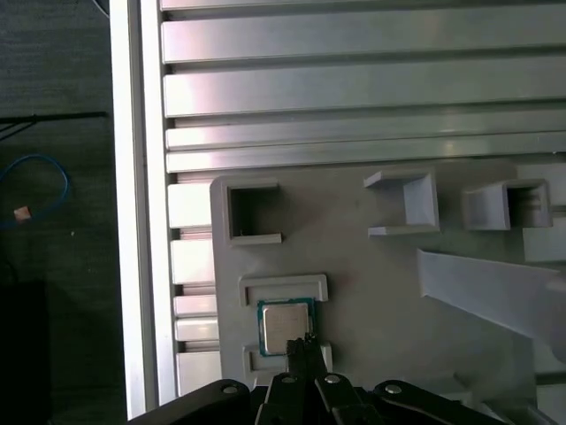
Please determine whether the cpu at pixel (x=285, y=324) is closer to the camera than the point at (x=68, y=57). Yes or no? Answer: yes
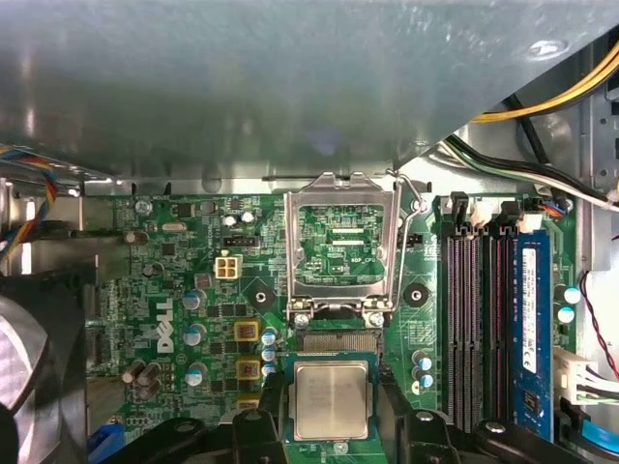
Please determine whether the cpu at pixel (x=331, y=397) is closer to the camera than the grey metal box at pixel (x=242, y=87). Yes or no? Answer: no
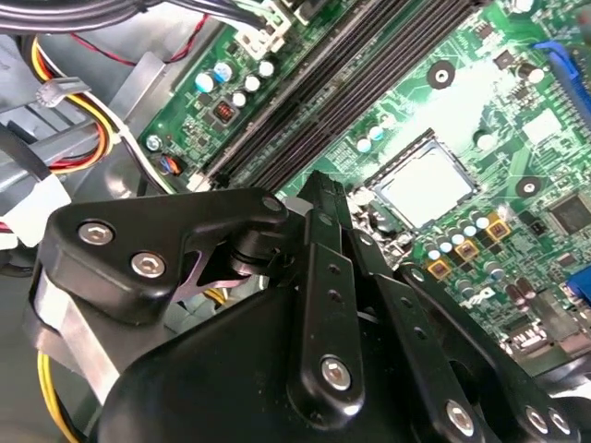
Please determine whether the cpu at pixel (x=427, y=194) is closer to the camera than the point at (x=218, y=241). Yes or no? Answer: no
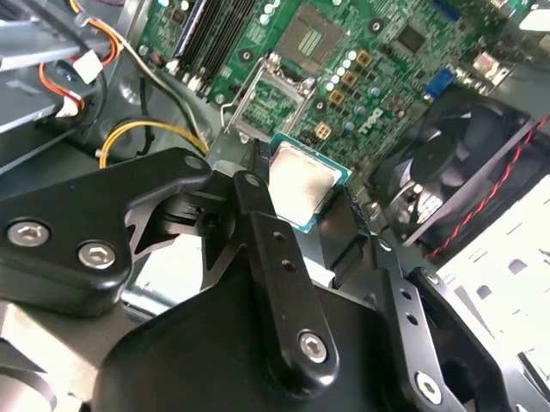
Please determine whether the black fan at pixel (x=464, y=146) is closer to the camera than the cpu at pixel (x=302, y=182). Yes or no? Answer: no
